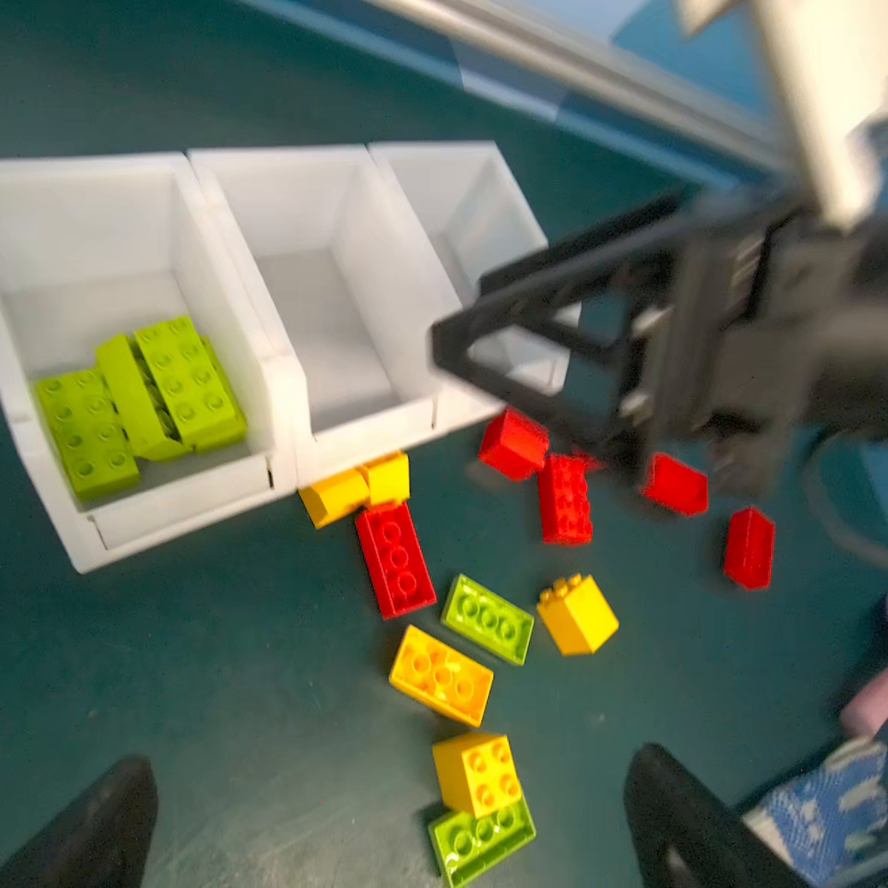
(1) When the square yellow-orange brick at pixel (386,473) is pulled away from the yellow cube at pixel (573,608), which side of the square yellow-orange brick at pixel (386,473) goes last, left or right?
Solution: right
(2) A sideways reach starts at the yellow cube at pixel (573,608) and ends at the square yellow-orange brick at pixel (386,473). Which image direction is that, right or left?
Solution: left
